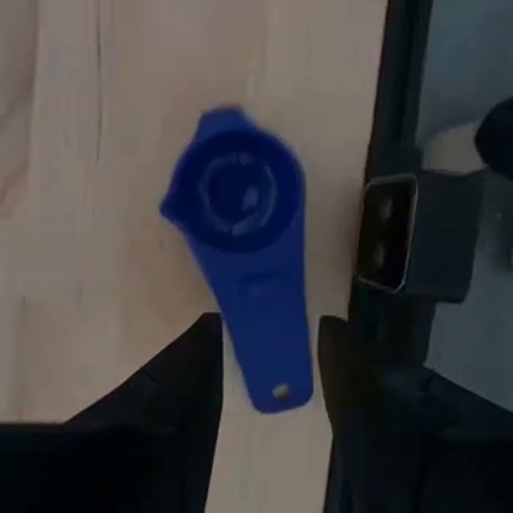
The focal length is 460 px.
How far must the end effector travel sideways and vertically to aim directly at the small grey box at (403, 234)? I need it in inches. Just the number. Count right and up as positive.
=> (+2.0, +0.3)
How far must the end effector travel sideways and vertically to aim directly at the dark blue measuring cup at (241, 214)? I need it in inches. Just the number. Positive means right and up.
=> (-0.3, +0.3)
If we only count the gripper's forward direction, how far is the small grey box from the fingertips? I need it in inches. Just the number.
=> 2.6
